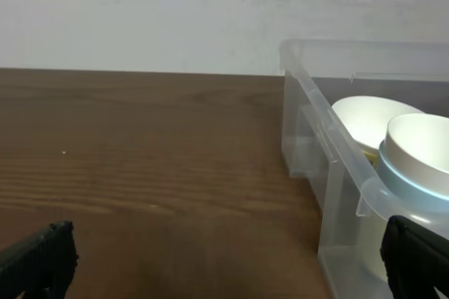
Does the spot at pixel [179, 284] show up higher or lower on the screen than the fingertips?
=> Lower.
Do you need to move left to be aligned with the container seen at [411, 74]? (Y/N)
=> N.
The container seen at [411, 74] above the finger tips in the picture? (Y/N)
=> Y.
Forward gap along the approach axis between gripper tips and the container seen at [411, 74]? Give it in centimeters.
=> Approximately 31.4 cm.
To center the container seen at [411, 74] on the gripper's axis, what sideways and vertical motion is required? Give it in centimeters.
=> 23.5 cm right, 5.1 cm down.
